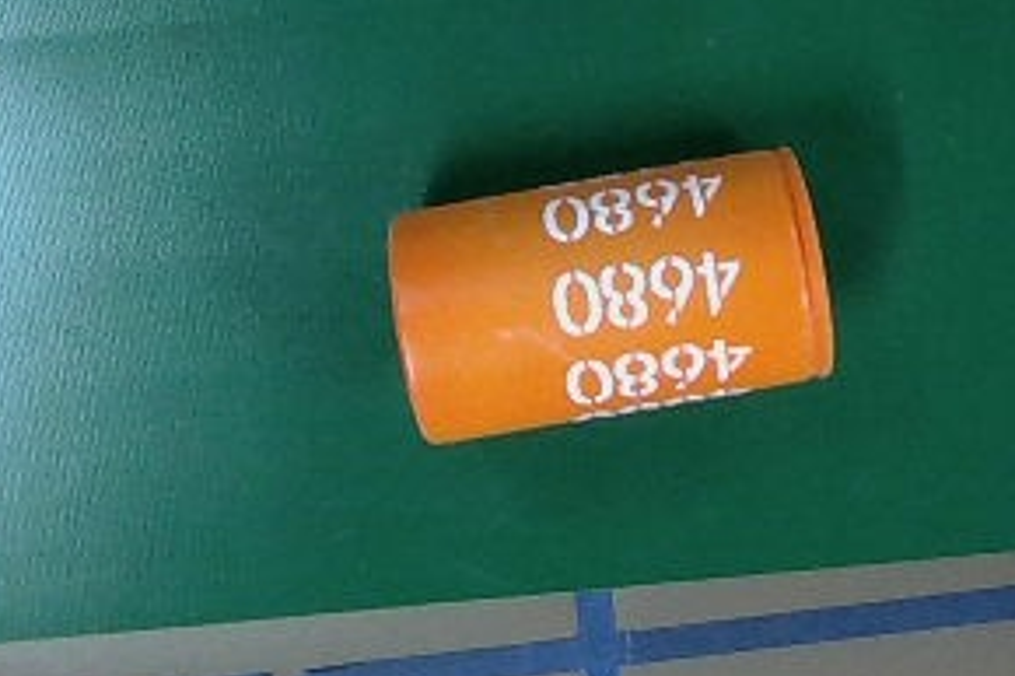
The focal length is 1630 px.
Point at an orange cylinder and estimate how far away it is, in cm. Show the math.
Position in the image: (663, 285)
Endpoints: (396, 331), (821, 260)
Size in pixels = sqrt((821 - 396)^2 + (331 - 260)^2) = 431 px
Real size ≈ 8.1 cm
Distance = focal length * real size / size in pixels = 1630 * 8.1 / 431 = 30.6 cm
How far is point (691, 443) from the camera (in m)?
0.348
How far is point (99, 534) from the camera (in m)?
0.347
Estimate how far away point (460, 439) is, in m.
0.316
